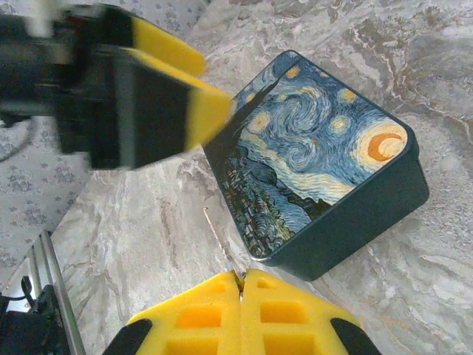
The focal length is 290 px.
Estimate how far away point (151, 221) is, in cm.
42.1
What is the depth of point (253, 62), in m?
0.46
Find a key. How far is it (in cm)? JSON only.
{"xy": [220, 240], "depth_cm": 32.1}
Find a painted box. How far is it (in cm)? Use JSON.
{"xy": [318, 163], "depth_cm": 19.7}
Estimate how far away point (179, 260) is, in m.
0.35
